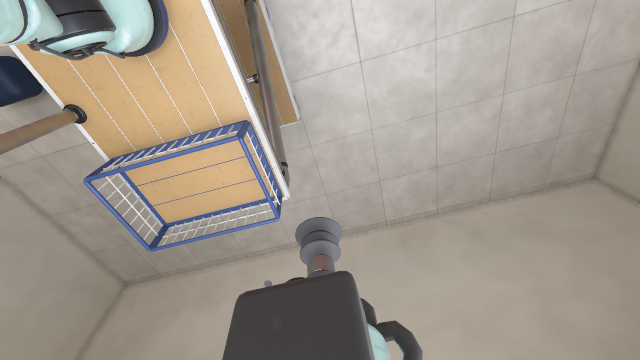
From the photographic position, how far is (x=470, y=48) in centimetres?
150.9

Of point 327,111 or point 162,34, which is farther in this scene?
point 327,111

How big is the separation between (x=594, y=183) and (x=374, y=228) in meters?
1.822

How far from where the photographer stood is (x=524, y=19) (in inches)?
56.78

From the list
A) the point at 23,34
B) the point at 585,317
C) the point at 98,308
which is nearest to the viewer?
the point at 23,34

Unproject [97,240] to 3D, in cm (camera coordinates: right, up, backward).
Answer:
(-193.6, -52.6, -216.7)

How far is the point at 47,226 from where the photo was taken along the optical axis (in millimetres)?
1988

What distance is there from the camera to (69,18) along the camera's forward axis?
1.168 ft

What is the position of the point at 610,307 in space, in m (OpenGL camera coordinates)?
(1.587, -0.697, -1.361)

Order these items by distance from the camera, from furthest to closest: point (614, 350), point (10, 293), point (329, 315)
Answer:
point (10, 293), point (614, 350), point (329, 315)

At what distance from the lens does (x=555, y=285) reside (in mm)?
1517

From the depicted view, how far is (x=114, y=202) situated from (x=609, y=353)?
10.487ft

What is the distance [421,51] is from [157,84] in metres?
1.449

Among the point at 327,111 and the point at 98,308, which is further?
the point at 98,308

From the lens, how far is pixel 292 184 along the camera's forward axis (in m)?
1.967

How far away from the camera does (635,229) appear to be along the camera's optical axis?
1.664m

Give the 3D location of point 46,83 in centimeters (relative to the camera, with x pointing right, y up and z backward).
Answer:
(-67.0, 23.6, -61.0)

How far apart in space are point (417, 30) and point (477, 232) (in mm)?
1535

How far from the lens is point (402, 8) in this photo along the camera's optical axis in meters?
1.381

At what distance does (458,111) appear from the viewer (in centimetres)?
171.9

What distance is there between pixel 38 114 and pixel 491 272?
10.225 feet

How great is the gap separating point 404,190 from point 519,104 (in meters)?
0.972

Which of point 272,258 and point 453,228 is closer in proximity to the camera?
point 453,228
